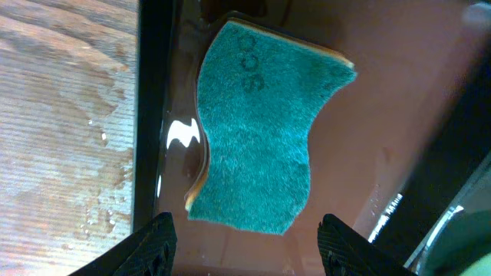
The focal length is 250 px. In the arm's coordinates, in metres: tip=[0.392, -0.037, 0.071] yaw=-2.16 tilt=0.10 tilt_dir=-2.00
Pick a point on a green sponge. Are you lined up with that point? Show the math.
Green sponge: pixel (270, 79)
Going straight down, the gripper lands at: (237, 160)
Offset right in the picture ≈ 0.016 m
Offset up in the picture ≈ 0.047 m
Picture right, in the arm's axes = (cos(yaw), sin(yaw)) = (cos(-2.16), sin(-2.16)) = (-0.556, -0.831)
Picture up, in the arm's axes = (-sin(yaw), cos(yaw)) = (0.831, -0.556)
Move = offset right × picture right + offset up × picture up = 0.016 × (-0.556, -0.831) + 0.047 × (0.831, -0.556) = (0.030, -0.039) m
Target = tip + move = (0.392, -0.037) + (0.030, -0.039) = (0.422, -0.076) m
Distance to move = √(0.030² + (-0.039)²) = 0.049 m
Lined up (within 0.02 m)? 0.049 ≥ 0.02, so no
